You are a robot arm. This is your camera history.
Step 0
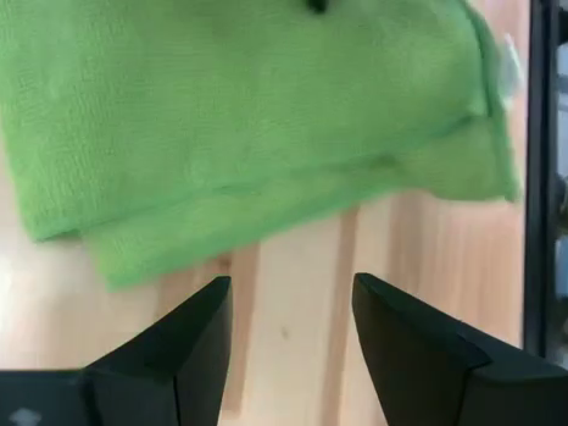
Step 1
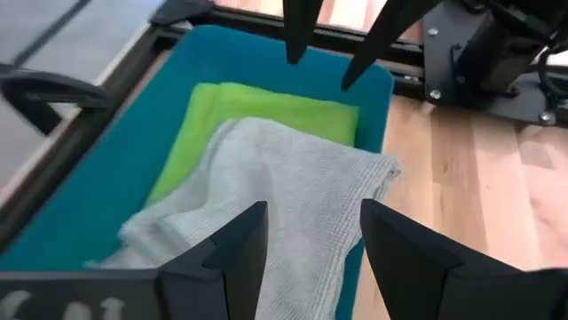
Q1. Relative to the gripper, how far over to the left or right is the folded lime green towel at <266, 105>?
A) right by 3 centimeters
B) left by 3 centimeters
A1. B

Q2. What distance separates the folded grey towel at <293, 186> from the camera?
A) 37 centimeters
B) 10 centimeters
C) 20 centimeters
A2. C

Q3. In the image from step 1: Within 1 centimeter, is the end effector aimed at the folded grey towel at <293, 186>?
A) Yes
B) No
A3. B

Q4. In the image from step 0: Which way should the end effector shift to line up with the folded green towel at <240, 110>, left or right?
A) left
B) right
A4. A

